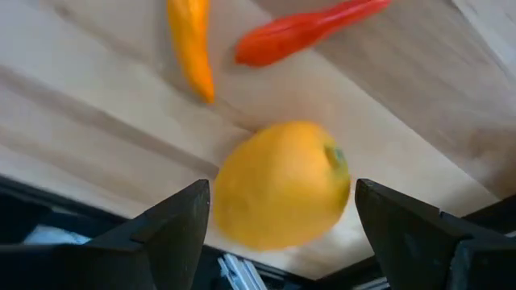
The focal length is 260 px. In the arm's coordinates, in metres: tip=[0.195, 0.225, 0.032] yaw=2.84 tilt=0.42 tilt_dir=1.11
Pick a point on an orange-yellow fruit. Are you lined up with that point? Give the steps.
Orange-yellow fruit: at (282, 181)
Spot straight below the gripper: (288, 187)
Error right in the image ≈ -0.003 m
Error up in the image ≈ 0.001 m
Image right, in the arm's axes = (cos(yaw), sin(yaw)) = (cos(2.84), sin(2.84)) = (-0.955, 0.297)
Image up, in the arm's axes = (-sin(yaw), cos(yaw)) = (-0.297, -0.955)
Move = error right * image right + error up * image up = -0.003 * (-0.955, 0.297) + 0.001 * (-0.297, -0.955) = (0.003, -0.002) m
New position = tip + move = (0.195, 0.225) + (0.003, -0.002) = (0.198, 0.223) m
Length of the move = sqrt(0.003^2 + (-0.002)^2) = 0.004 m
Lined up (within 0.02 m)? 0.004 < 0.02, so yes
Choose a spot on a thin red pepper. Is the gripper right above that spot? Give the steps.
Thin red pepper: at (293, 32)
Spot straight below the gripper: (288, 187)
Error right in the image ≈ -0.002 m
Error up in the image ≈ 0.054 m
Image right, in the arm's axes = (cos(yaw), sin(yaw)) = (cos(2.84), sin(2.84)) = (-0.955, 0.297)
Image up, in the arm's axes = (-sin(yaw), cos(yaw)) = (-0.297, -0.955)
Move = error right * image right + error up * image up = -0.002 * (-0.955, 0.297) + 0.054 * (-0.297, -0.955) = (-0.014, -0.052) m
New position = tip + move = (0.195, 0.225) + (-0.014, -0.052) = (0.181, 0.173) m
Length of the move = sqrt((-0.014)^2 + (-0.052)^2) = 0.054 m
Lined up (within 0.02 m)? 0.054 >= 0.02, so no
